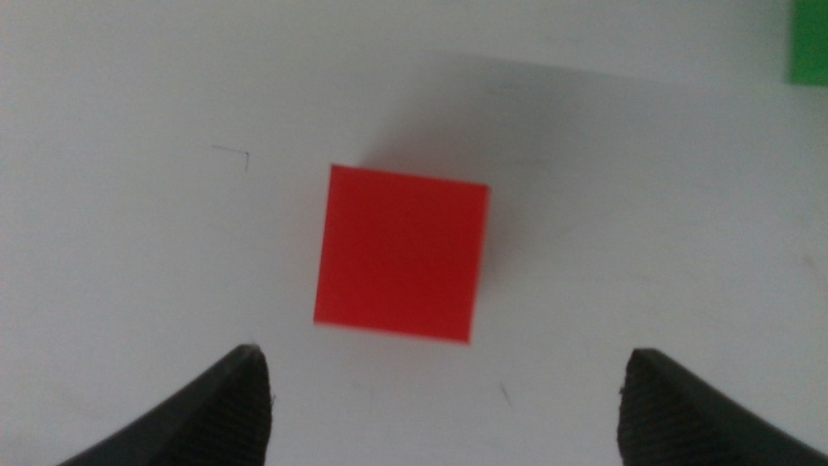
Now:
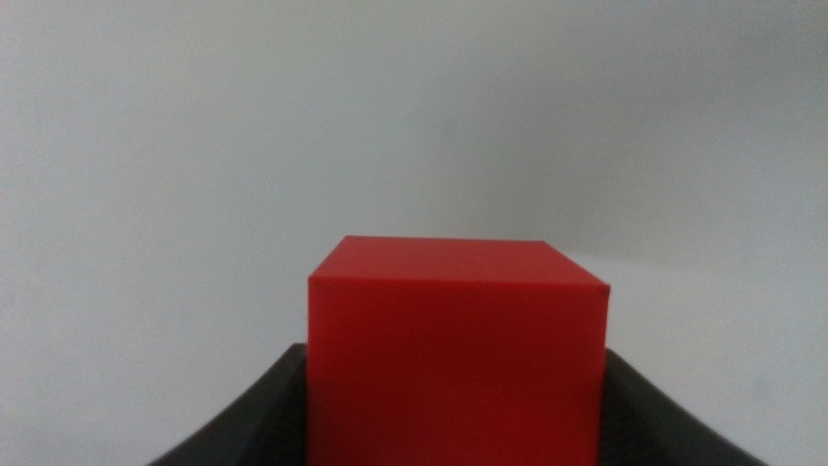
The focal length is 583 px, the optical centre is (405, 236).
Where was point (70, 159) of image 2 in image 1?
out of view
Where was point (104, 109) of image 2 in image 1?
out of view
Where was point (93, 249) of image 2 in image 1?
out of view
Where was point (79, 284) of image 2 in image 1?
out of view
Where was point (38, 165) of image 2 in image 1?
out of view
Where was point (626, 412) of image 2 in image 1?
on the gripper
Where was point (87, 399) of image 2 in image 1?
out of view
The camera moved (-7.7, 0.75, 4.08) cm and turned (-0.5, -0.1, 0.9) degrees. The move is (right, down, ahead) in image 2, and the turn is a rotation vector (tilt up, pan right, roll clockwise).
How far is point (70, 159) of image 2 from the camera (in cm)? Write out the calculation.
In image 1: out of view, so can't triangulate
Estimated depth: about 19.3 cm
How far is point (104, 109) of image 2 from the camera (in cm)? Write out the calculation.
In image 1: out of view, so can't triangulate
Estimated depth: about 19.2 cm
